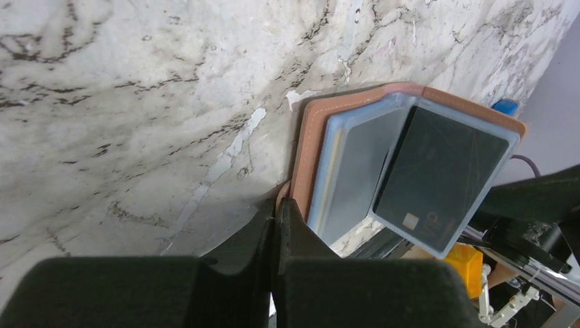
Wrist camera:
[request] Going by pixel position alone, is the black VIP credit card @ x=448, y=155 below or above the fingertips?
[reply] In the photo, the black VIP credit card @ x=448, y=155 is above the fingertips.
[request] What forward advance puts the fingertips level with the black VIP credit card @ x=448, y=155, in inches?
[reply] 1.4 in ahead.
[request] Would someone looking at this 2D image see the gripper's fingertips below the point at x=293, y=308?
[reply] No.
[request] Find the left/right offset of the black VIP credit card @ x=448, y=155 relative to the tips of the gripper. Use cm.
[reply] It's 10.1 cm right.
